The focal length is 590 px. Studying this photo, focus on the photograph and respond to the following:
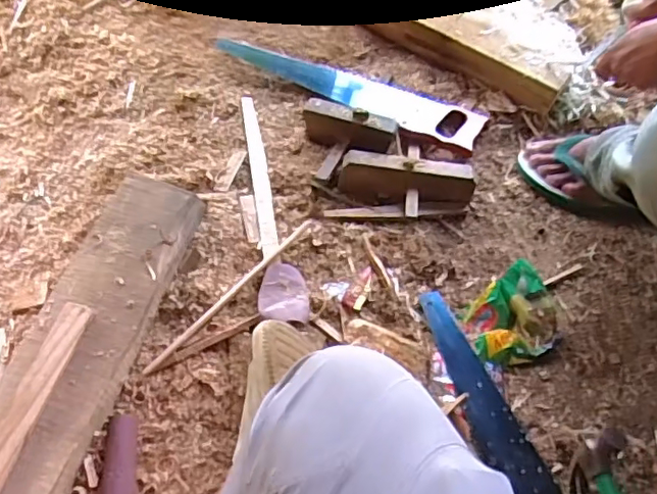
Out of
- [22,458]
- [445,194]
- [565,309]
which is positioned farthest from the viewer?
[445,194]

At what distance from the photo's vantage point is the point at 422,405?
52.6cm

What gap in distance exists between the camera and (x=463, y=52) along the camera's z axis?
0.99 m

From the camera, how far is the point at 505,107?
980 mm

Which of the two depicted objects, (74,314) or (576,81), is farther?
(576,81)

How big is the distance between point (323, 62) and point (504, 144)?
33.8 centimetres

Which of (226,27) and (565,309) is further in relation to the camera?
(226,27)

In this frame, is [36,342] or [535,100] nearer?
[36,342]

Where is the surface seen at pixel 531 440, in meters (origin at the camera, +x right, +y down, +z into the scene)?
(0.240, 0.229, 0.703)

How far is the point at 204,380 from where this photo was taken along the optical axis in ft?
2.43

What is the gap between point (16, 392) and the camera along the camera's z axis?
26.30 inches

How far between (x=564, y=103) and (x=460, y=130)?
0.646 feet

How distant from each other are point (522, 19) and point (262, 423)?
0.87m

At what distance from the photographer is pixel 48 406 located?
667 millimetres

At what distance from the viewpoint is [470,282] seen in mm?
825

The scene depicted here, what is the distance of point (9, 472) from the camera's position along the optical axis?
63.0 centimetres

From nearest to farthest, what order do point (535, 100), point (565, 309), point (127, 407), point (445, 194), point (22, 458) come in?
1. point (22, 458)
2. point (127, 407)
3. point (565, 309)
4. point (445, 194)
5. point (535, 100)

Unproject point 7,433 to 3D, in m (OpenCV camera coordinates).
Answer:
(-0.350, 0.203, 0.646)

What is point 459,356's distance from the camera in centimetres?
75.4

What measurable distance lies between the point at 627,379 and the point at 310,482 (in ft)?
1.59

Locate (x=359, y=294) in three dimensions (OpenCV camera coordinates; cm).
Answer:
(4.2, 6.4, 80.2)

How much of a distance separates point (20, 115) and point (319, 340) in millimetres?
641

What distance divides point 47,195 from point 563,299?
76.9 cm
